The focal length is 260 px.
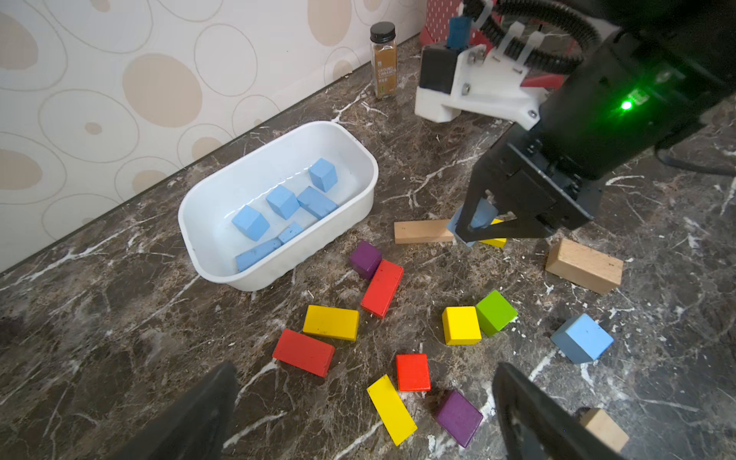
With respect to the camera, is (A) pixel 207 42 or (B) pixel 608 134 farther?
(A) pixel 207 42

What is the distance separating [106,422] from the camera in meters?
0.27

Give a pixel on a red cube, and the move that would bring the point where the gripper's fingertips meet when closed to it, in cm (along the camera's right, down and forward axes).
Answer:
(413,372), offset (4.6, 7.6, 14.8)

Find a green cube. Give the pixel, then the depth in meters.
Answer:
(496, 312), 0.262 meters

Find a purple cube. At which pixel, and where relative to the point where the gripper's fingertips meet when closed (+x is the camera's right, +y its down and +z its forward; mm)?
(365,258), offset (1, -17, 213)

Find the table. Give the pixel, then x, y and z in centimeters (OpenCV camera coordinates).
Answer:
(119, 319), at (-31.6, 10.9, 33.1)

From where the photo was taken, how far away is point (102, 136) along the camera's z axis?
39.9cm

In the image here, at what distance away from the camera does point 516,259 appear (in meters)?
0.32

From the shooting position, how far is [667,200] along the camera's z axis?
1.113 feet

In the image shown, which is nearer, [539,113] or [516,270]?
[539,113]

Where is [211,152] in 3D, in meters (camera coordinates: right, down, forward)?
(-0.307, -0.142, 0.512)

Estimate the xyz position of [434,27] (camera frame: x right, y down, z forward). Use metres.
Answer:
(0.137, -0.374, 0.508)

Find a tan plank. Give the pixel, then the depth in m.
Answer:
[422, 230], 0.337 m

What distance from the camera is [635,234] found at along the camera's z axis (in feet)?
1.05

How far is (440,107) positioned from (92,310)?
481 mm

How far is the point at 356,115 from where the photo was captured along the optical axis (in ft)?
1.62

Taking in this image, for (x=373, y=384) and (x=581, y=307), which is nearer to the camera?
(x=373, y=384)

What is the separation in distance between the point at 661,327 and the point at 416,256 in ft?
0.85

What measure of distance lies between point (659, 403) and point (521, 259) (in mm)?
162

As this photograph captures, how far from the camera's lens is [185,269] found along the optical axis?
14.15 inches

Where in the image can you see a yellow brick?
[493,242]

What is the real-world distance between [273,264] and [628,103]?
300mm

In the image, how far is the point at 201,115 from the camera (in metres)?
0.47
